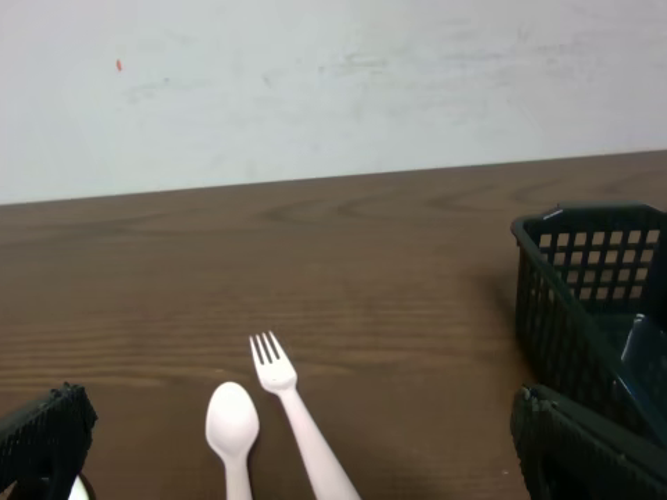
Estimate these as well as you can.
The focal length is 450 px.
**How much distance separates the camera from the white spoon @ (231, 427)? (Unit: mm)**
The distance between the lens and the white spoon @ (231, 427) is 274 millimetres.

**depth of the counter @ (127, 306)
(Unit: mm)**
In camera coordinates, the counter @ (127, 306) has a depth of 392 millimetres.

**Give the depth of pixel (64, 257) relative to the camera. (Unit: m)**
Pixel (64, 257) is at a depth of 0.467 metres.

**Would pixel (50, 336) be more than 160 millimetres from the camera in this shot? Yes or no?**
yes

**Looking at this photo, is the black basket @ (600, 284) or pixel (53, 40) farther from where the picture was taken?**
Between the black basket @ (600, 284) and pixel (53, 40), the more distant from the lens is pixel (53, 40).

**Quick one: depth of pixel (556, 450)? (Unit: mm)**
Looking through the camera, pixel (556, 450) is about 82 millimetres away.

